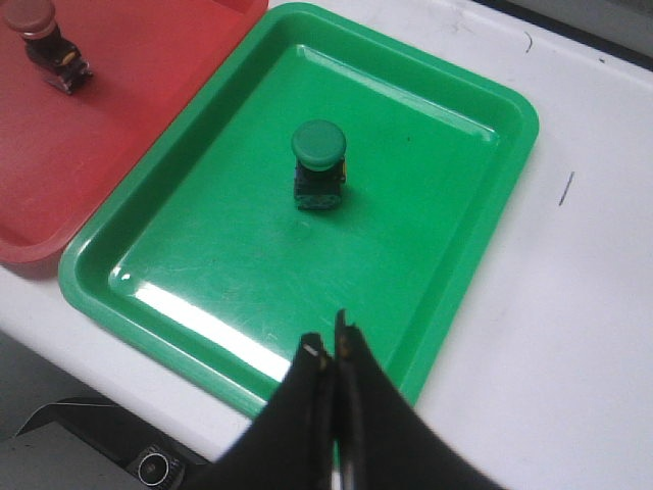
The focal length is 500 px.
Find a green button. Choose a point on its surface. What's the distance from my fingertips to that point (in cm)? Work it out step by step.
Where the fingertips would meet: pixel (336, 371), depth ~ 11.7 cm
Green button: pixel (318, 140), depth ~ 33.8 cm
Forward = object depth - fingertip depth = 33.8 - 11.7 = 22.1 cm
Right of the fingertips ~ -0.6 cm
Down from the fingertips ~ -9.4 cm
Straight-line distance = sqrt(forward**2 + right**2 + down**2) = sqrt(22.1**2 + (-0.6)**2 + (-9.4)**2) = 24.0 cm
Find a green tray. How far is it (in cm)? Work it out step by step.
Position in the image: (200, 264)
Edges: (152, 148), (463, 291)
Size in the image = sqrt((463 - 152)**2 + (291 - 148)**2) = 342 px
Real size ~ 25.5 cm
Distance = focal length * real size / size in the image = 500 * 25.5 / 342 = 37.3 cm
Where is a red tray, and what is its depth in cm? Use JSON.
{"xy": [68, 147], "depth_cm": 41.2}
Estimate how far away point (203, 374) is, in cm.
32.3
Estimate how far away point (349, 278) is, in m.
0.376
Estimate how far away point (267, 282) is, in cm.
37.2
